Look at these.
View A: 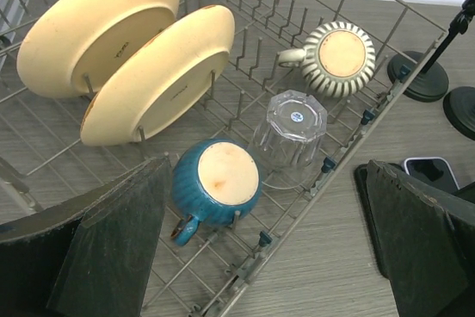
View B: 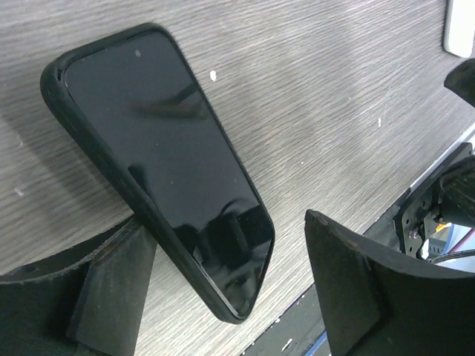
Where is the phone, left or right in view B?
left
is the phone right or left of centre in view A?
right
